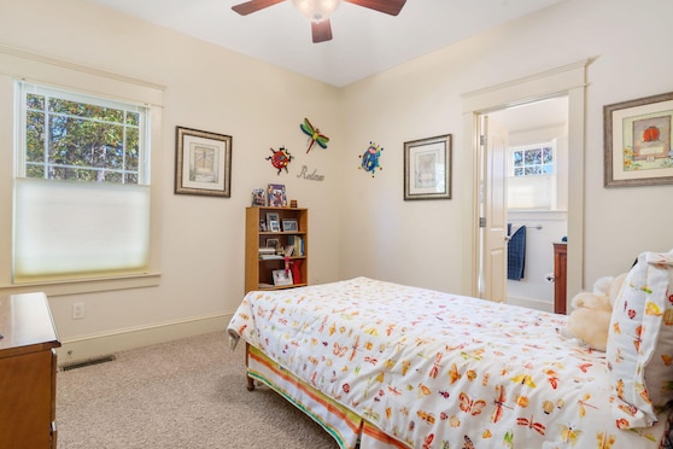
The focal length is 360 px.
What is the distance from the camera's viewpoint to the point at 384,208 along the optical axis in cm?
402

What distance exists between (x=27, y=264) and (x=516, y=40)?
13.5ft

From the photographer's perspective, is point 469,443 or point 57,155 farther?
point 57,155

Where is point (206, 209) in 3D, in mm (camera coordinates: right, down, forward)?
(-1225, -144, 3365)

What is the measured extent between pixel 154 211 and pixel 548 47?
11.3 ft

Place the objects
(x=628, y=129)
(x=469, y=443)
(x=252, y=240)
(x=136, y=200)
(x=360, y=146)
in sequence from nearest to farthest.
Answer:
(x=469, y=443) → (x=628, y=129) → (x=136, y=200) → (x=252, y=240) → (x=360, y=146)

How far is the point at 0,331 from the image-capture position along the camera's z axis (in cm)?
105

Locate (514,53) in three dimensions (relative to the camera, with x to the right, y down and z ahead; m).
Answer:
(1.46, -1.41, 2.99)

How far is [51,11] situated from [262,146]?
193cm

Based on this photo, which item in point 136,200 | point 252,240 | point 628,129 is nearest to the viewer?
point 628,129

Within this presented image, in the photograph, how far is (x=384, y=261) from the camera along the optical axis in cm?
402

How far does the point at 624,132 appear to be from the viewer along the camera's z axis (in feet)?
8.12

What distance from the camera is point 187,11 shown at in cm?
281

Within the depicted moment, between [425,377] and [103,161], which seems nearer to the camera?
[425,377]

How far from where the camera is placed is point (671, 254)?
1.10 metres

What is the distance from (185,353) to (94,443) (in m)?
1.17

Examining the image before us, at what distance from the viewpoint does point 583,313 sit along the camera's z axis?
53.7 inches

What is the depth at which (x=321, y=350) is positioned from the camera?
174 centimetres

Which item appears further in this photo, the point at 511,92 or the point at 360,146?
the point at 360,146

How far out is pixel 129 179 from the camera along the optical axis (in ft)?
9.62

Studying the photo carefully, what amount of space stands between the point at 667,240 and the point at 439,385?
205cm

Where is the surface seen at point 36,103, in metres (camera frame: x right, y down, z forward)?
(-2.15, -0.87, 2.50)

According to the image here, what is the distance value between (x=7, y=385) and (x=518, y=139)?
5.59 m
